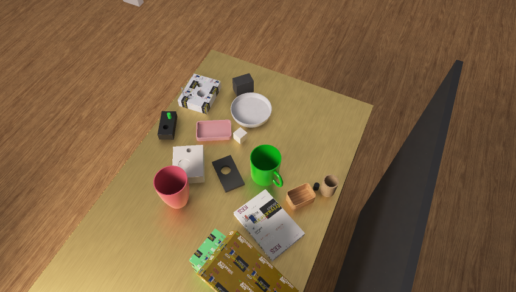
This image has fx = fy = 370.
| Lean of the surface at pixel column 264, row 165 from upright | 90 degrees |
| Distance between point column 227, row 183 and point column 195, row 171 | 10.8 centimeters |
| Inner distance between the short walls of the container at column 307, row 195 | 7.5 centimeters |
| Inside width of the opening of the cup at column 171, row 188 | 8.8 centimeters |
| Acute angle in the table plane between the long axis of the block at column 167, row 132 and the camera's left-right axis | 90 degrees |
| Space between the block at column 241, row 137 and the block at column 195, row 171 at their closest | 10.8 centimeters |
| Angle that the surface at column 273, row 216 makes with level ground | 0 degrees |
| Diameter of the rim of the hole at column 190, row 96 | 2.4 centimeters |
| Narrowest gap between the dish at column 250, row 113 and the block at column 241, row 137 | 2.3 centimeters |
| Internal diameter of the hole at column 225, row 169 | 3.3 centimeters |
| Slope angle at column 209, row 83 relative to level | 0 degrees |
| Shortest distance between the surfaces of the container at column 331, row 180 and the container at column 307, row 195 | 3.0 centimeters |
